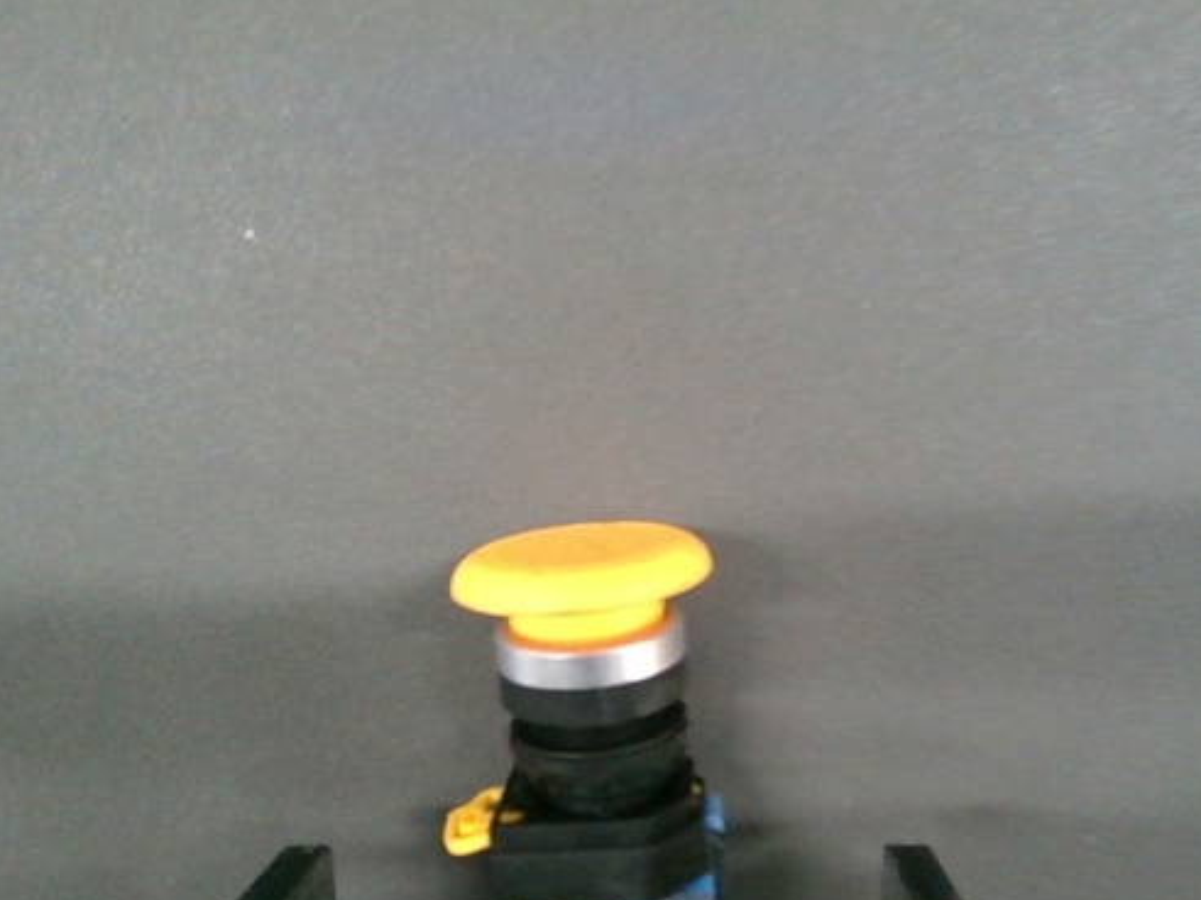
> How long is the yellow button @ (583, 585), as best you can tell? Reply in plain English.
39 millimetres.
